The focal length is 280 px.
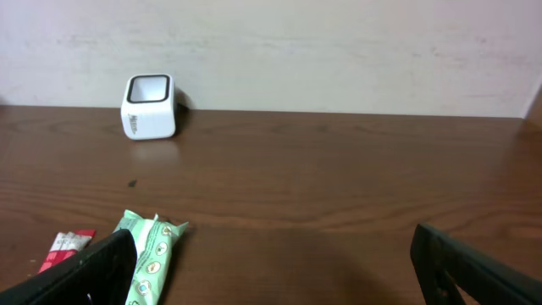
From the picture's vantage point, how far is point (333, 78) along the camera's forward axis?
0.552 metres

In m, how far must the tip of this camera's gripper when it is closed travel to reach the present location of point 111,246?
0.049

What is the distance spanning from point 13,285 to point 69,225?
2.85 inches

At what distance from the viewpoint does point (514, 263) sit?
0.280m

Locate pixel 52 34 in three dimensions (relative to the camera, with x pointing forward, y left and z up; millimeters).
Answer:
(527, 418, 227)

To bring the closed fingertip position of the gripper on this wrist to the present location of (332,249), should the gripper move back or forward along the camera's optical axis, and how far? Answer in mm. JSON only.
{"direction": "forward", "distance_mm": 195}

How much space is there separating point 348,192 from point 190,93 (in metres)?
0.388

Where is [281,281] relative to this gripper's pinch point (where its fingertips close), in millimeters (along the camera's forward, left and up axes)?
(163, -12, -88)

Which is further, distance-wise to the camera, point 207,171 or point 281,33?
point 281,33

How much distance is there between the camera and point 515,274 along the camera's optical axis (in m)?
0.062

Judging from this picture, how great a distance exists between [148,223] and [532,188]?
1.659 ft

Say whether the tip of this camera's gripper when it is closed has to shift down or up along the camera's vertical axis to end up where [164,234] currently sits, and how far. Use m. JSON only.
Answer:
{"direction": "down", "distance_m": 0.045}

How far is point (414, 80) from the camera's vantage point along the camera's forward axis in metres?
0.548

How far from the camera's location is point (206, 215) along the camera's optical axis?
33.0 centimetres

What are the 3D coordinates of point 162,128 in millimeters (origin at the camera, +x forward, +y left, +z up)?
(472, 183, 40)

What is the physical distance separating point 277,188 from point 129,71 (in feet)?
1.342

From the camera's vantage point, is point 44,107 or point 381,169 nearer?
point 381,169

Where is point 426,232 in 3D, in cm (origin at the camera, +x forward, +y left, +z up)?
(8.9, -5.1, -2.6)

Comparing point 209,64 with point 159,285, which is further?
point 209,64

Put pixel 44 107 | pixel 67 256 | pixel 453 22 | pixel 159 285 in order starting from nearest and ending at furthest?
1. pixel 159 285
2. pixel 67 256
3. pixel 453 22
4. pixel 44 107

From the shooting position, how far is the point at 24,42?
53.8 centimetres

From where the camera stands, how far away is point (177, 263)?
0.273 meters

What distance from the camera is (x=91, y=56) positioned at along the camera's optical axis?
0.547 metres

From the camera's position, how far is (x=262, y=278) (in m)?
0.261

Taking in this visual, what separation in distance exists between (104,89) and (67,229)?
370mm

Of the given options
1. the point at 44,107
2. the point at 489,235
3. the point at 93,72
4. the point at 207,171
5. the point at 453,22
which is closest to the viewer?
the point at 489,235

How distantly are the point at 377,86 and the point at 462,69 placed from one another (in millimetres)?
164
